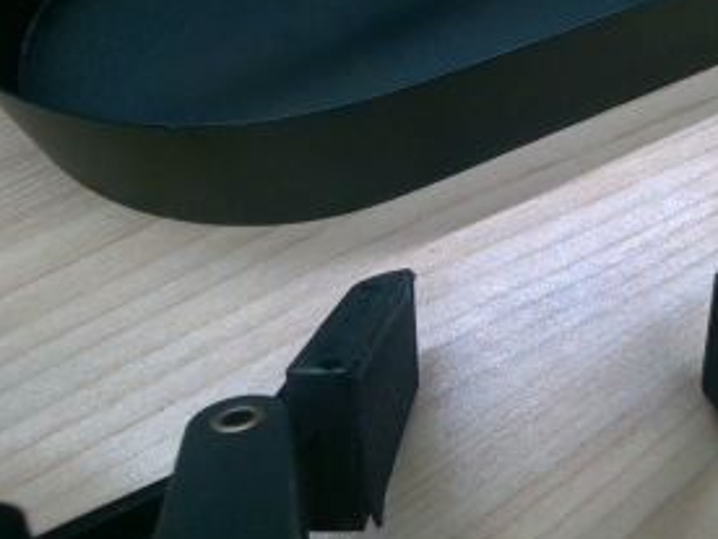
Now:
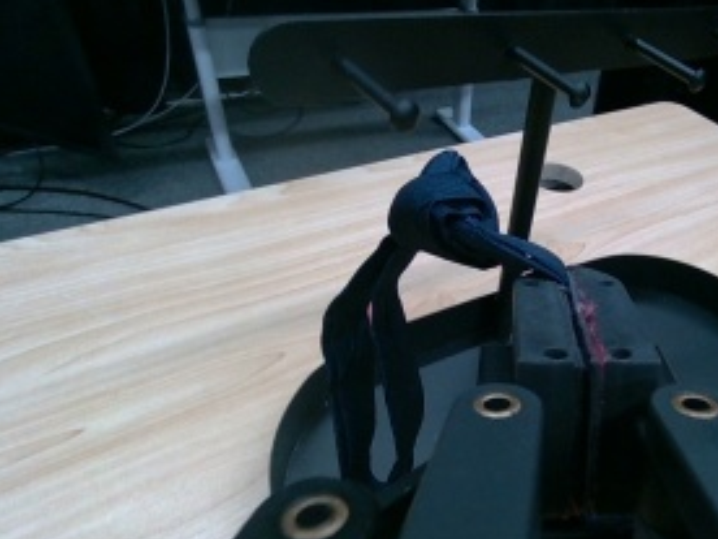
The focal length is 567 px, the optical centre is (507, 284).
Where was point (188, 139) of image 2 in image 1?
out of view
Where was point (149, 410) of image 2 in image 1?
out of view
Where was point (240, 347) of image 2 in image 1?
out of view
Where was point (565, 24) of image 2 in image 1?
out of view
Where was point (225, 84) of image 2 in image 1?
out of view
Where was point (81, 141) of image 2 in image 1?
out of view
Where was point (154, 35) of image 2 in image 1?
out of view
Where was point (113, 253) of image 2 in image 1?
out of view
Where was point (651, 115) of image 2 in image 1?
out of view
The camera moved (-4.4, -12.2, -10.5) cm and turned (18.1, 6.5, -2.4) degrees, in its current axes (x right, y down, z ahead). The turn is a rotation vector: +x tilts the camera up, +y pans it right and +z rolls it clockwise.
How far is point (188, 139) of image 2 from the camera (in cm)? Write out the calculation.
Match in image 1: out of view, so can't triangulate
Estimated depth: about 168.7 cm
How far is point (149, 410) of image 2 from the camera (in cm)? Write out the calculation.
Match in image 1: out of view, so can't triangulate
Estimated depth: about 28.5 cm
